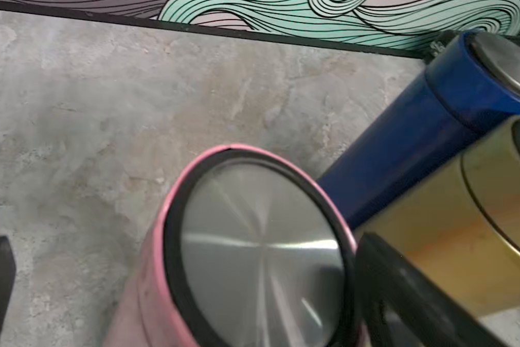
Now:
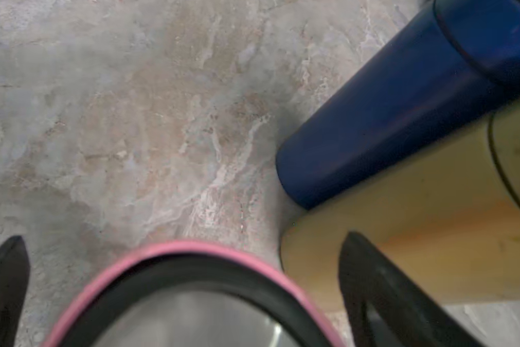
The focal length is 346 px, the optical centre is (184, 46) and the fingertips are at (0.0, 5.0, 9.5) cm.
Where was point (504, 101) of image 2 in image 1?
[473, 141]
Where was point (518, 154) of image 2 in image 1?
[478, 170]
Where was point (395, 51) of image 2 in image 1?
[398, 108]
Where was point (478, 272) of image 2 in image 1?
[462, 278]
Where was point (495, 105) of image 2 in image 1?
[467, 145]
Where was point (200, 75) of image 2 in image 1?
[231, 125]
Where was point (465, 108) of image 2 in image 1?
[451, 151]
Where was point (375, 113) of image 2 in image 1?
[382, 157]
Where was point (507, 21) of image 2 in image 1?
[474, 82]
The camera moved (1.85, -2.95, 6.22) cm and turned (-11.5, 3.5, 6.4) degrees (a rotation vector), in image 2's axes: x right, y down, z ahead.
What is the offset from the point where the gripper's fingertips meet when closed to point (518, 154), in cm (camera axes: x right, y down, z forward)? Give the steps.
Match in image 1: (478, 170)
Lens distortion: small
Without the rotation = (478, 170) rotated by (11.5, -3.5, -6.4) degrees = (440, 63)
Disparity in y = 63 - 154 = -91 px
Pixels from centre = 63 - 46 = 17 px
Depth = (focal length · move down - pixels from centre · move ahead) / disparity = (346 · (-2.95) - 17 · 6.22) / (-91) = (-1020.7 - 105.74) / (-91) = -1126.44 / (-91) = 12.4 cm
Right of the camera ≈ 12.0 cm
Down from the camera ≈ 3.6 cm
Offset = (right, down, depth) - fingertips = (12.0, 3.6, 12.4) - (0.0, 5.0, 9.5) = (12.0, -1.4, 2.9) cm
Would closing now pinch that exact spot? no
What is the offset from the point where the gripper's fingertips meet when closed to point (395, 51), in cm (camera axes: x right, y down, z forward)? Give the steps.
Match in image 1: (398, 108)
Lens distortion: small, but non-square pixels can throw off triangulation
Depth ≈ 19.4 cm
Right of the camera = (x - centre x) · depth / focal length = (395 - 184) · 19.4 / 346 = 11.8 cm
Down from the camera = (y - centre y) · depth / focal length = (51 - 46) · 19.4 / 346 = 0.3 cm
Offset = (right, down, depth) - fingertips = (11.8, 0.3, 19.4) - (0.0, 5.0, 9.5) = (11.8, -4.7, 9.9) cm
Would closing now pinch that exact spot? no
